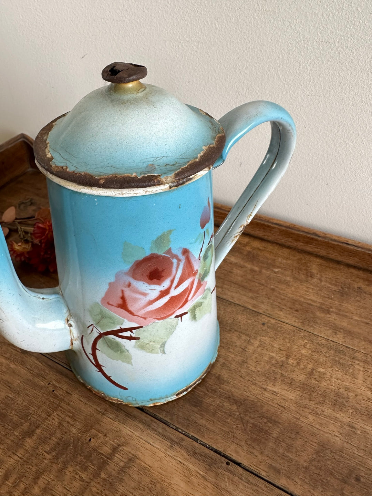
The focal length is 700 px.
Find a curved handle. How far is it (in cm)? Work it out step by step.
Location: (262, 173)
Edge pixels: (216, 267), (271, 102)
Span in pixels = sqrt((271 - 216)^2 + (267 - 102)^2) = 174 px
True span ≈ 11.7 cm
Depth = focal length * true span / span in pixels = 700 * 11.7 / 174 = 47.1 cm
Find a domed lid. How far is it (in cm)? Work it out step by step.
Location: (128, 137)
Edge pixels: (35, 141), (223, 131)
Span in pixels = sqrt((223 - 35)^2 + (141 - 131)^2) = 188 px
True span ≈ 10.5 cm
Depth = focal length * true span / span in pixels = 700 * 10.5 / 188 = 39.1 cm
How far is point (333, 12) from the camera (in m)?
0.501
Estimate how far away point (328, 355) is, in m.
0.512
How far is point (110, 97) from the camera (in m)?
0.401
